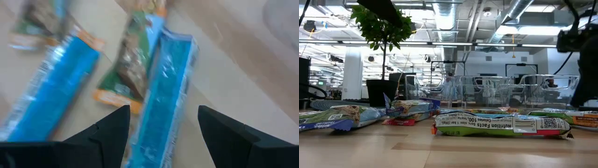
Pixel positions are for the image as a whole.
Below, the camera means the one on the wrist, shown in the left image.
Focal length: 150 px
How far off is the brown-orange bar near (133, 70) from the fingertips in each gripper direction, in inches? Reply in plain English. 1.0 inches to the left, 0.9 inches up and 1.0 inches forward in the hand's frame.
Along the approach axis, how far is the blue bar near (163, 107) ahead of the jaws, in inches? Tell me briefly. 0.6 inches forward.
